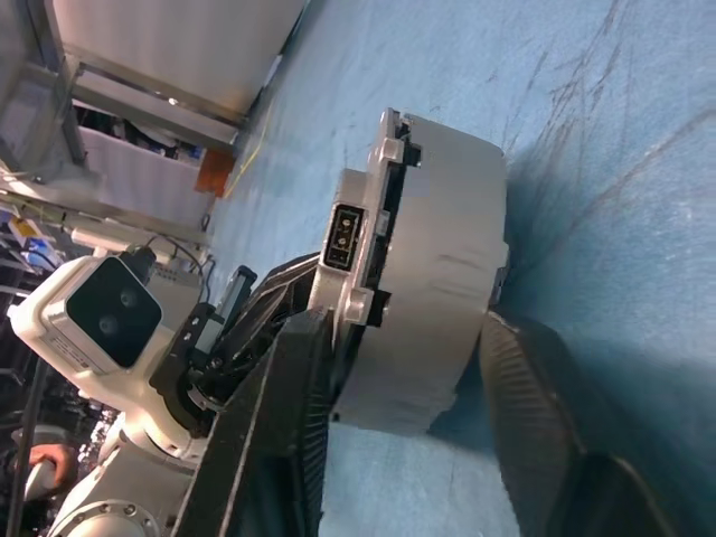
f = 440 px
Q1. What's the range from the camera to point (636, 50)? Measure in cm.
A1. 11.3 centimeters.

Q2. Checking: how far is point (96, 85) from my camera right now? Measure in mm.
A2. 939 millimeters.

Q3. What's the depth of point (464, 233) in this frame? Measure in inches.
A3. 3.8 inches.

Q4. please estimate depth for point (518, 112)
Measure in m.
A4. 0.150 meters.

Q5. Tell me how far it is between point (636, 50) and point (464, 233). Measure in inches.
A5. 2.8 inches.

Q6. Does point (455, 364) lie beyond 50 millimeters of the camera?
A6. Yes.

